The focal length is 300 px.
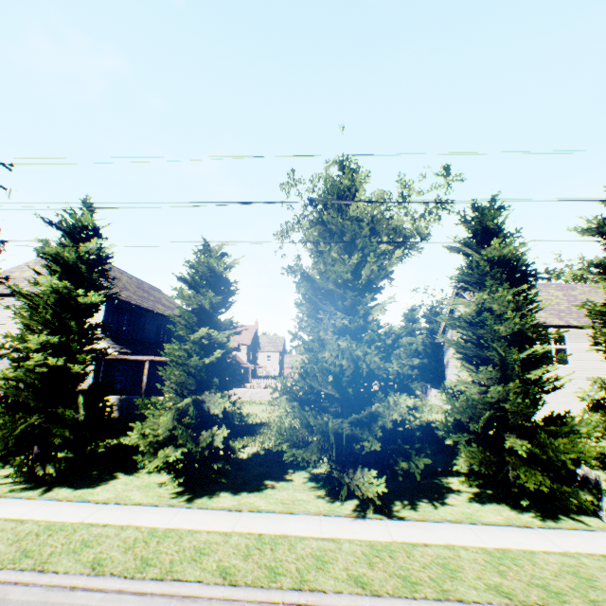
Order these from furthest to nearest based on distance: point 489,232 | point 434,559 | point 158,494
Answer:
point 489,232 > point 158,494 > point 434,559

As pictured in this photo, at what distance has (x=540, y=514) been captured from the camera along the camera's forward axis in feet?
30.3

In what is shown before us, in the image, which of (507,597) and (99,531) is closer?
(507,597)

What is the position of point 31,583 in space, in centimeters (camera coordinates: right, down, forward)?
(-517, 535, 577)

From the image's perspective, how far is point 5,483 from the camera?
34.3ft

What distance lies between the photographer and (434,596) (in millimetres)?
5586

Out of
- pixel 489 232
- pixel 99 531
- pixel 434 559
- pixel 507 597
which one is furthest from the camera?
pixel 489 232

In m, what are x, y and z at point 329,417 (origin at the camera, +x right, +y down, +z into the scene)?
(0.91, 3.85, 10.23)

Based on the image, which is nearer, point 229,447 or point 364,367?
point 364,367

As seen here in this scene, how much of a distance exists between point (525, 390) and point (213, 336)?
1073 centimetres

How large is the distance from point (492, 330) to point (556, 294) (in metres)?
19.6

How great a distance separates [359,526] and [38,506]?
359 inches

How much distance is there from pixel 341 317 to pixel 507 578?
22.8 feet

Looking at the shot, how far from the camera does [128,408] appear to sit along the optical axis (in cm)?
1767

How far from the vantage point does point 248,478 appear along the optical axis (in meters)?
11.6

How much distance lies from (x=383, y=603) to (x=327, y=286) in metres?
7.89

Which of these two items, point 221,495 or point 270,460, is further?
point 270,460

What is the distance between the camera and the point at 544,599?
219 inches

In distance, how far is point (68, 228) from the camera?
1216 cm

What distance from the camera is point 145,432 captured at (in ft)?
34.6

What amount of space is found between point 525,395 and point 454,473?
5.16 meters

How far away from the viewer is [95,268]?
43.1 ft

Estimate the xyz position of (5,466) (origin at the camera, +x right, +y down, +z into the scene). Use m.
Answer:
(-11.62, 6.38, 11.83)
